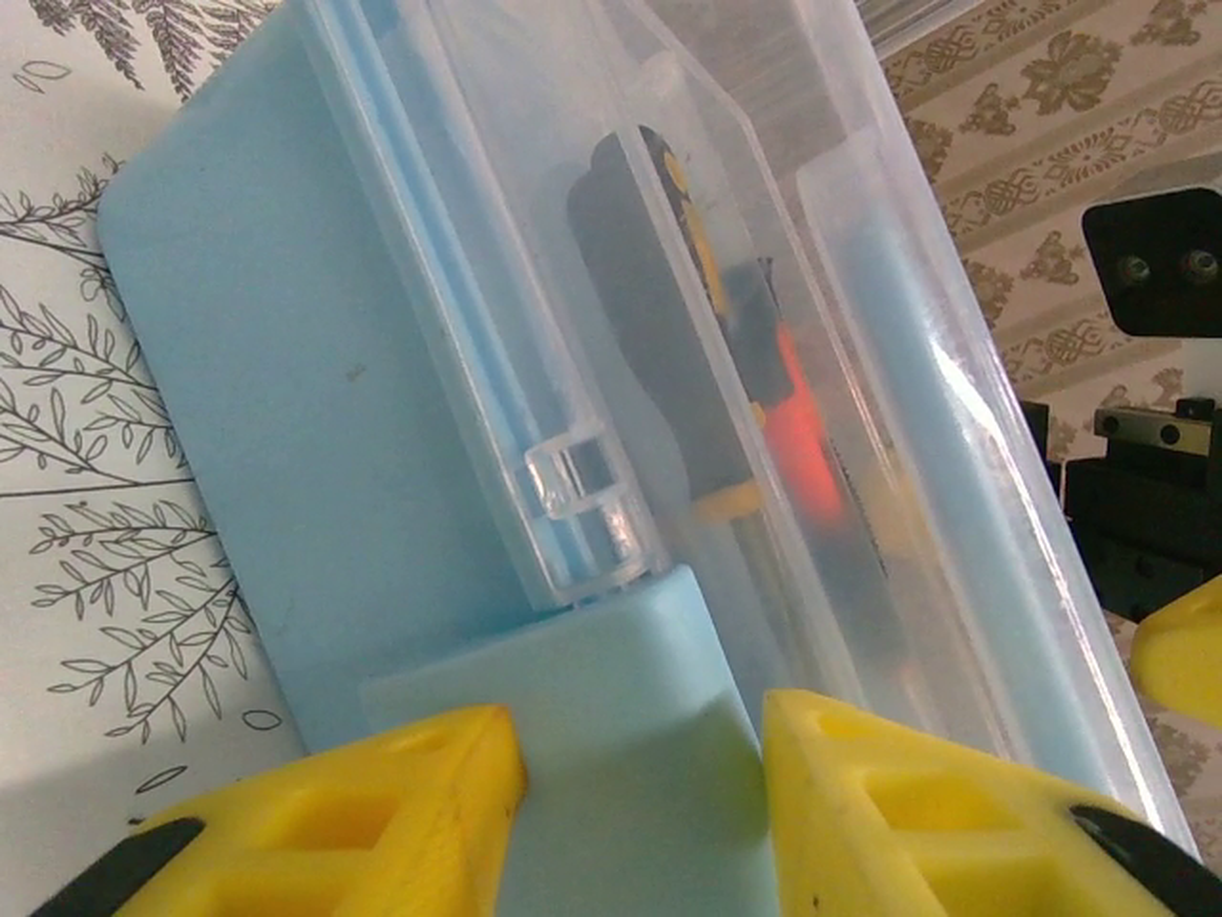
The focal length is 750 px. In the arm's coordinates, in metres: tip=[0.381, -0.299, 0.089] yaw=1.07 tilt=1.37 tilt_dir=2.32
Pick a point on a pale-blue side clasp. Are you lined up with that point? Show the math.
Pale-blue side clasp: pixel (611, 746)
Spot straight below the gripper: (631, 731)
Gap right in the image: about -0.006 m
Gap up in the image: about -0.004 m
Image right, in the arm's axes = (cos(yaw), sin(yaw)) = (cos(1.07), sin(1.07)) = (0.480, 0.877)
Image up, in the arm's axes = (-sin(yaw), cos(yaw)) = (-0.877, 0.480)
Move = gap right * image right + gap up * image up = -0.006 * (0.480, 0.877) + (-0.004) * (-0.877, 0.480) = (0.001, -0.007) m
Goal = tip + move = (0.381, -0.299) + (0.001, -0.007) = (0.382, -0.306) m
Distance to move = sqrt(0.001^2 + (-0.007)^2) = 0.007 m
Lined up (within 0.02 m)? 0.007 < 0.02, so yes
